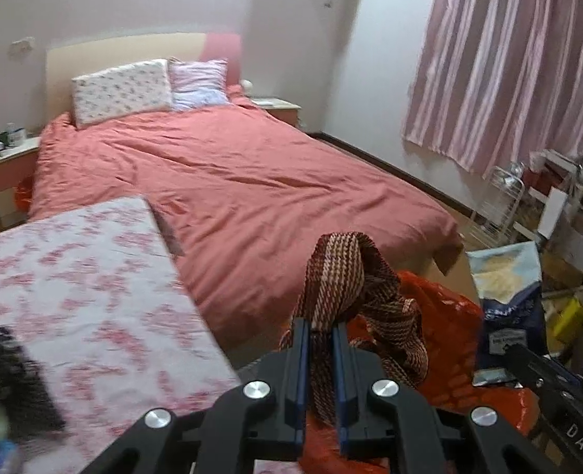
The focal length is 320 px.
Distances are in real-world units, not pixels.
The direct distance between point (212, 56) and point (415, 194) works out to 1.81 meters.
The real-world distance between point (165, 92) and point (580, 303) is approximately 2.72 meters.
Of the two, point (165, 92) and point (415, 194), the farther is point (165, 92).
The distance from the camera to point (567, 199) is 1.22 meters.
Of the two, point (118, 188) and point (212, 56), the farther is point (212, 56).
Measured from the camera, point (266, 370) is 0.09 meters away.
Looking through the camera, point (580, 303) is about 1.09 meters away.
